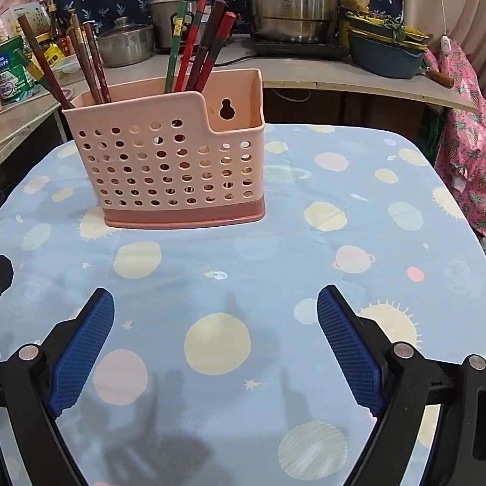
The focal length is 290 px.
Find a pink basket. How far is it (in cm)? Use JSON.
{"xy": [179, 158], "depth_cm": 25.8}
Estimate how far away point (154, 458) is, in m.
0.149
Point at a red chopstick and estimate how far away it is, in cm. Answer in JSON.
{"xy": [223, 31], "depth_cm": 17.3}
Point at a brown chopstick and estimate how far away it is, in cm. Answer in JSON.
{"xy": [25, 25], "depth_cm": 16.6}
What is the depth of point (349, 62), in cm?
70.3
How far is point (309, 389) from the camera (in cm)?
17.8
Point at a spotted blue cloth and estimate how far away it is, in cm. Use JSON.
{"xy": [215, 399], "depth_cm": 18.1}
